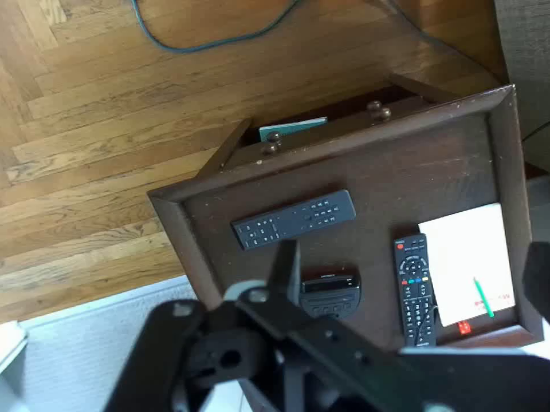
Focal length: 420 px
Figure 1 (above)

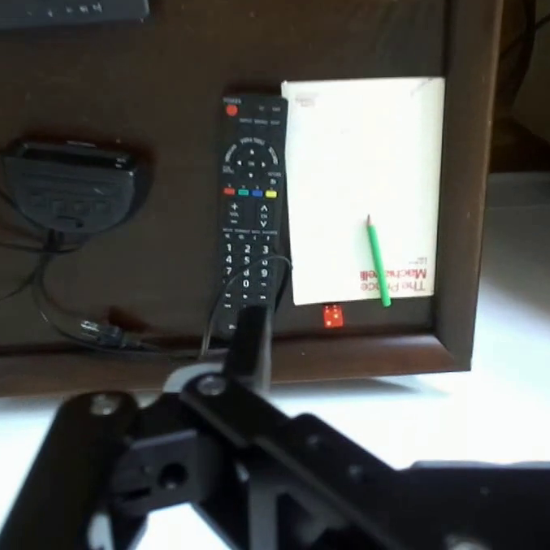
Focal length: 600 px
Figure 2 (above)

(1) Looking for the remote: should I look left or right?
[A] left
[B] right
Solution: A
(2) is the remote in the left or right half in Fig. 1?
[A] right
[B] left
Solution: A
